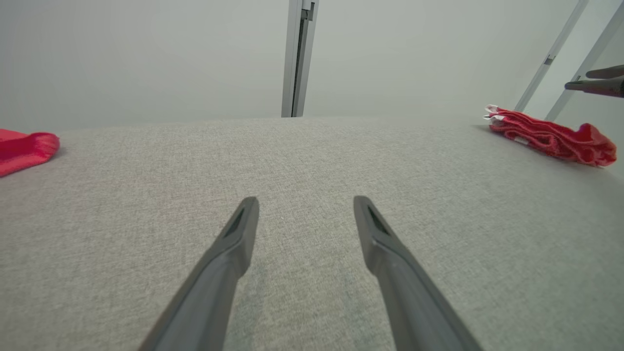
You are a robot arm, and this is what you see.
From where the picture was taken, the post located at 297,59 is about 58 centimetres away.
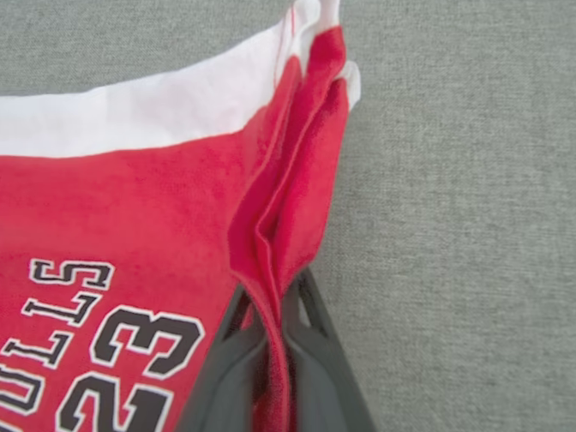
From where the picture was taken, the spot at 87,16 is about 19 centimetres away.
